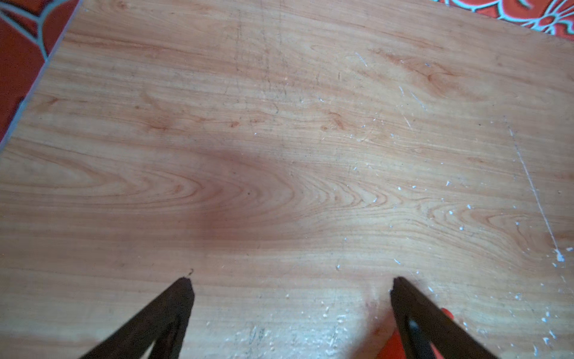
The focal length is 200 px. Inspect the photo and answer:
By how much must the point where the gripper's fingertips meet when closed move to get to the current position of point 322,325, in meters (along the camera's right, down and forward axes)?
(0.027, 0.069, 0.074)

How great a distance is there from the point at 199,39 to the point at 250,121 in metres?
0.112

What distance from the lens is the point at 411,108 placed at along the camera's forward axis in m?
0.256

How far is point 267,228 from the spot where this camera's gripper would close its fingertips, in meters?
0.091

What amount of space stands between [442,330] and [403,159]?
19.6 cm

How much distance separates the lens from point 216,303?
16.0cm

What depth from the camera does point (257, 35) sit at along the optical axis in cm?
24.6

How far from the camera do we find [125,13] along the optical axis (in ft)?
0.728

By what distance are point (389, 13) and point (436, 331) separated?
0.376m

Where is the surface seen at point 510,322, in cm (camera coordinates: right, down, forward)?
(21.8, 13.8, 19.8)

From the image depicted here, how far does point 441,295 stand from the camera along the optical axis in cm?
19.4

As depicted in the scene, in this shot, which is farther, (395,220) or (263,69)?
(263,69)

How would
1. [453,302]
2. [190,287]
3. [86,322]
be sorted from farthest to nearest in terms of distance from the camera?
[453,302] → [86,322] → [190,287]

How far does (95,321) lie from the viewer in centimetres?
14.5

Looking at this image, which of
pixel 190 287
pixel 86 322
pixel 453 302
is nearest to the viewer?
pixel 190 287

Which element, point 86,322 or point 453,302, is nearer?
point 86,322

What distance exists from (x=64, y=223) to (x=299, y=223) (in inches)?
7.48

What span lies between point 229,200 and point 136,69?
0.529 ft

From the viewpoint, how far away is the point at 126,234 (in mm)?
163

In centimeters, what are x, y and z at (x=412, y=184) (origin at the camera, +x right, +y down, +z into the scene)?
(13.5, 1.1, 22.3)

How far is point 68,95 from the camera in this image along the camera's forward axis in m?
0.186

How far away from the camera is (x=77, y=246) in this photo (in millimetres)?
155

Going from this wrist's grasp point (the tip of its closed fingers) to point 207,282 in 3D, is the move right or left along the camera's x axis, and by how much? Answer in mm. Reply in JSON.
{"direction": "left", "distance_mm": 67}

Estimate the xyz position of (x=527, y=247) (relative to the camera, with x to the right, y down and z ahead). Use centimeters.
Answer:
(26.8, 7.8, 22.6)

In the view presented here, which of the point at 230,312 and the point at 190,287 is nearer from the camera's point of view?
the point at 190,287

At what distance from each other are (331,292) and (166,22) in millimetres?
318

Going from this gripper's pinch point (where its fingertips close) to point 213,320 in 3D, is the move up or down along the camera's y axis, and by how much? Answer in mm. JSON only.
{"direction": "down", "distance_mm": 57}
